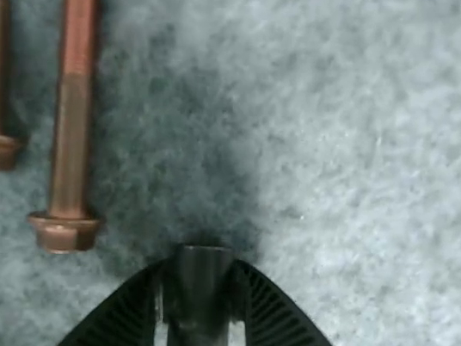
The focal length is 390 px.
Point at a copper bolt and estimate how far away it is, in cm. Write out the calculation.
Location: (66, 228)
Opposite edges: (63, 35), (64, 252)
Apparent span = √((64 − 63)² + (252 − 35)²) = 217 px
True span ≈ 5.7 cm
Distance = focal length × true span ÷ apparent span = 390 × 5.7 ÷ 217 = 10.2 cm
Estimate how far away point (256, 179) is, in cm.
11.7
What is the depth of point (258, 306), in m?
0.100
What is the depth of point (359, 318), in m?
0.126
